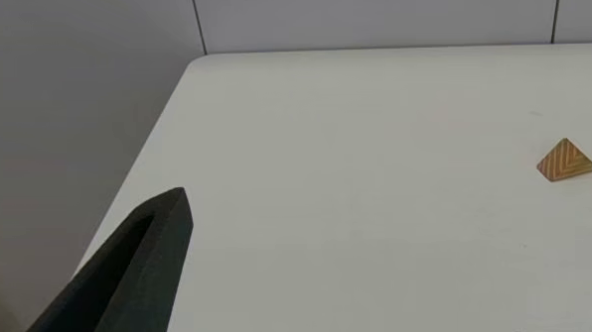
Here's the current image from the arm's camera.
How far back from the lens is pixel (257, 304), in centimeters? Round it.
44 cm
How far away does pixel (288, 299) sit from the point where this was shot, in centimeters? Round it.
44 cm
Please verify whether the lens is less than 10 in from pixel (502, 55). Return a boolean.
False
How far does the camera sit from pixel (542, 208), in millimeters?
480 mm
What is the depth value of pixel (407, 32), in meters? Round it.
0.73 m
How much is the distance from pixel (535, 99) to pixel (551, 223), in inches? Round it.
7 in
